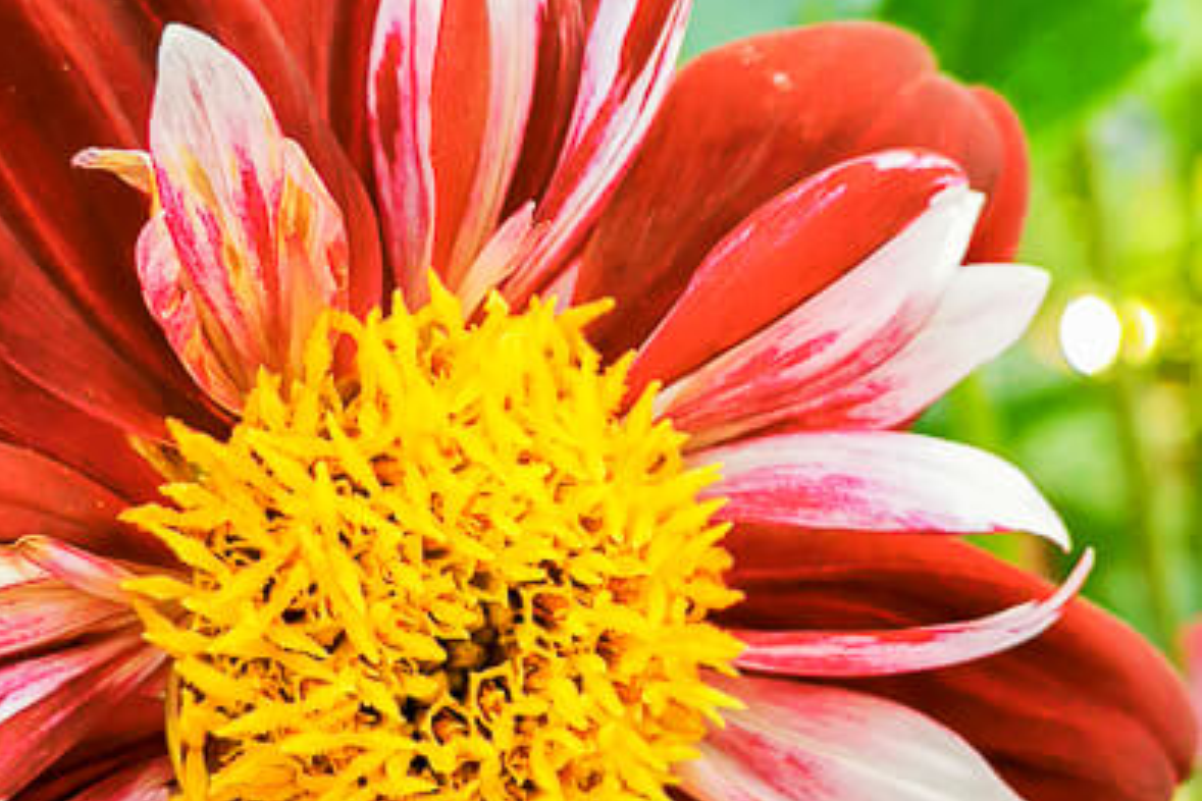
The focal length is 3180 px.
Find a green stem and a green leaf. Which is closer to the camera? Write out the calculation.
Green stem: pixel (1127, 405), depth ≈ 25.0 cm
Green leaf: pixel (1026, 13), depth ≈ 21.6 cm
Comparison: 21.6 < 25.0
Closer to the camera: green leaf
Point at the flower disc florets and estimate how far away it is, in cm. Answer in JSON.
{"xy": [438, 609], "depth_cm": 16.2}
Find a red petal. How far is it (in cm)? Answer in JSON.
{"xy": [1007, 707], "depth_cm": 16.7}
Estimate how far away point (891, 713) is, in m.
0.17
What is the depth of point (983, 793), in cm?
16.3
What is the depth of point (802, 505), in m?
0.16
